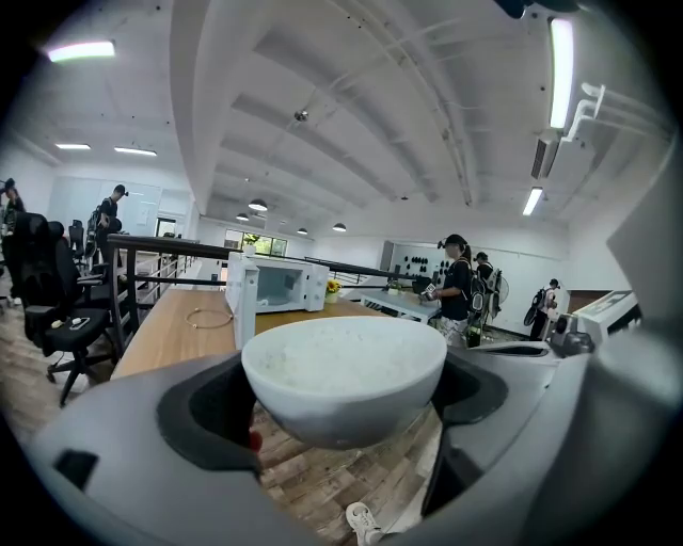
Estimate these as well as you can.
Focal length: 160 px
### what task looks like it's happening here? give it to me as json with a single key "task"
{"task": "holding a white bowl in the gripper, possibly to put it in or after taking it out of the open microwave"}

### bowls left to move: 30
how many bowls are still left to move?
there are 30 bowls left to move.

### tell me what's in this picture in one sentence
a gripper holds a white bowl in front of a wooden table with an open white microwave on it, while several people wearing backpacks and headgear stand around a large room.

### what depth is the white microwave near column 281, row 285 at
Around 95.2 cm.

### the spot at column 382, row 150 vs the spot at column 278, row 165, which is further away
The spot at column 278, row 165 is the more distant one.

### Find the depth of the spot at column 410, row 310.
It's about 137.2 cm away.

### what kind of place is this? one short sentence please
it's a big indoor workspace with a white ceiling, wood-look flooring and a few people around.

